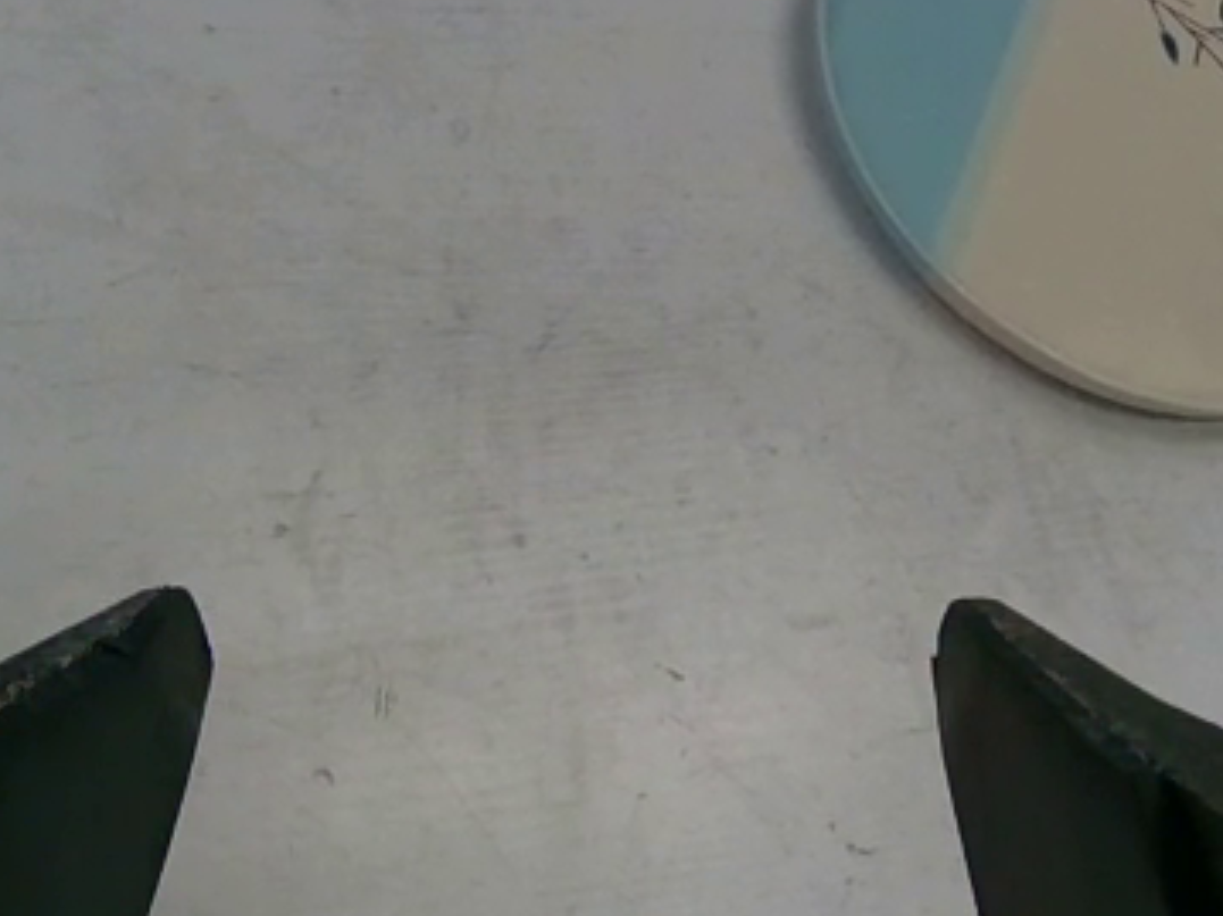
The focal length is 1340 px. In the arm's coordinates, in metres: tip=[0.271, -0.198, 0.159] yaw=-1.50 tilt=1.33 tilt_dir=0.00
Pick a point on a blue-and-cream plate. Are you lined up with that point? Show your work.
Blue-and-cream plate: pixel (1125, 120)
Going straight down, the gripper lands at: (402, 846)
Error right in the picture ≈ 0.198 m
Error up in the picture ≈ 0.218 m
Picture right, in the arm's axes = (cos(yaw), sin(yaw)) = (cos(-1.50), sin(-1.50)) = (0.071, -0.997)
Picture up, in the arm's axes = (-sin(yaw), cos(yaw)) = (0.997, 0.071)
Move = error right × picture right + error up × picture up = 0.198 × (0.071, -0.997) + 0.218 × (0.997, 0.071) = (0.231, -0.182) m
Goal = tip + move = (0.271, -0.198) + (0.231, -0.182) = (0.502, -0.380) m
Length of the move = √(0.231² + (-0.182)²) = 0.294 m
Lined up (within 0.02 m)? 0.294 ≥ 0.02, so no
